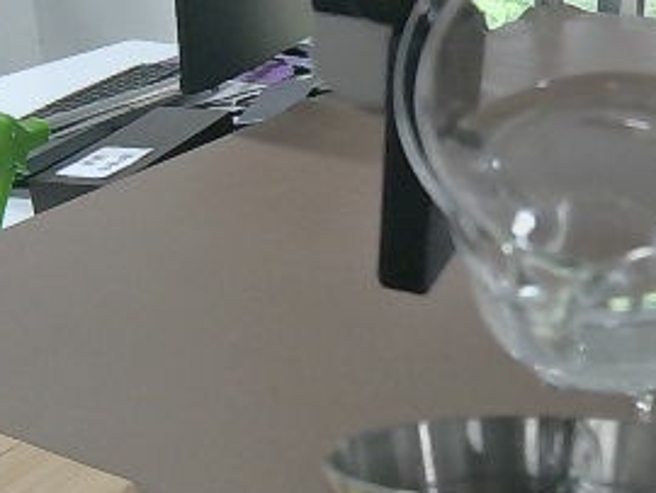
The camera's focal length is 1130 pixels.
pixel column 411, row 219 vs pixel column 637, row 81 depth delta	30 millimetres
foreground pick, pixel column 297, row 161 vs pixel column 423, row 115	pixel column 423, row 115
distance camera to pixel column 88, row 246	733 millimetres
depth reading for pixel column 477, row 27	129 millimetres
